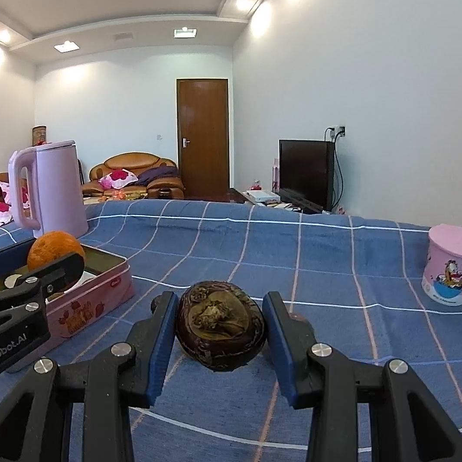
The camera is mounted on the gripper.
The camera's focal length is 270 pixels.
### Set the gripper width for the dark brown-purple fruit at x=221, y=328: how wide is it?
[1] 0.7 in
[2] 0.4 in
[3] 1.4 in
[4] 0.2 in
[3] 1.4 in

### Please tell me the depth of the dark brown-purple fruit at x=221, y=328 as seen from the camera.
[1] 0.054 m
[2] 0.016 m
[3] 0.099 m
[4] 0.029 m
[3] 0.099 m

